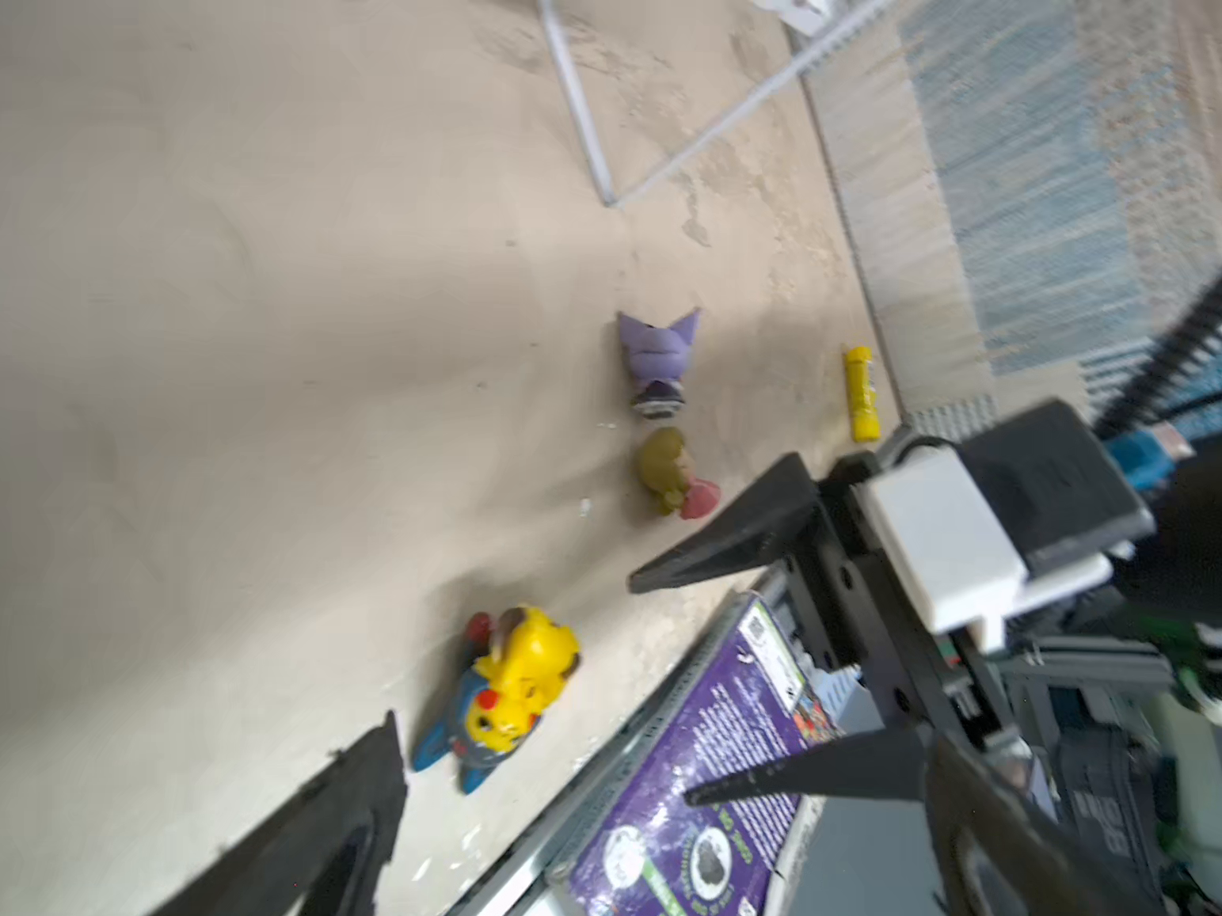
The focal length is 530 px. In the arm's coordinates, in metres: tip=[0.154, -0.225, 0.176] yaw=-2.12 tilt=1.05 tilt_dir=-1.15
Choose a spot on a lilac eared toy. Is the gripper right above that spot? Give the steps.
Lilac eared toy: at (658, 359)
Going straight down, the gripper lands at: (358, 707)
Offset right in the picture ≈ 0.122 m
Offset up in the picture ≈ 0.172 m
Picture right, in the arm's axes = (cos(yaw), sin(yaw)) = (cos(-2.12), sin(-2.12)) = (-0.522, -0.853)
Picture up, in the arm's axes = (-sin(yaw), cos(yaw)) = (0.853, -0.522)
Move = offset right · picture right + offset up · picture up = 0.122 · (-0.522, -0.853) + 0.172 · (0.853, -0.522) = (0.083, -0.194) m
Goal = tip + move = (0.154, -0.225) + (0.083, -0.194) = (0.237, -0.419) m
Length of the move = √(0.083² + (-0.194)²) = 0.211 m
Lined up (within 0.02 m)? 0.211 ≥ 0.02, so no
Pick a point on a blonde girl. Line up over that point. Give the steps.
Blonde girl: at (672, 472)
Going straight down, the gripper lands at: (358, 707)
Offset right in the picture ≈ 0.138 m
Offset up in the picture ≈ 0.110 m
Picture right, in the arm's axes = (cos(yaw), sin(yaw)) = (cos(-2.12), sin(-2.12)) = (-0.522, -0.853)
Picture up, in the arm's axes = (-sin(yaw), cos(yaw)) = (0.853, -0.522)
Move = offset right · picture right + offset up · picture up = 0.138 · (-0.522, -0.853) + 0.110 · (0.853, -0.522) = (0.022, -0.175) m
Goal = tip + move = (0.154, -0.225) + (0.022, -0.175) = (0.176, -0.400) m
Length of the move = √(0.022² + (-0.175)²) = 0.176 m
Already lined up (within 0.02 m)? 0.176 ≥ 0.02, so no
